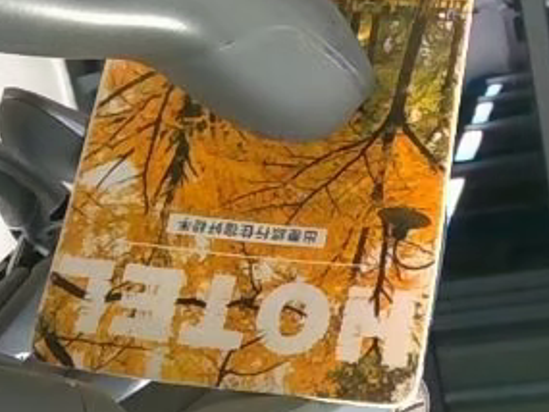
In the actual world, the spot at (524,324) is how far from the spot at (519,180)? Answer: 1.7 ft
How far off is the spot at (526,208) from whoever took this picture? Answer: 9.8 ft
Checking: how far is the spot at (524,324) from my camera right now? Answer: 9.8 ft
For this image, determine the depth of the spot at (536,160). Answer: 9.7 ft
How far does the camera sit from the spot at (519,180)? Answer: 9.8 ft
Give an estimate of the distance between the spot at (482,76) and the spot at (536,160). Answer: 1.2 ft
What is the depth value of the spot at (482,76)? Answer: 9.9 ft
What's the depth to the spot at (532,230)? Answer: 9.8 ft
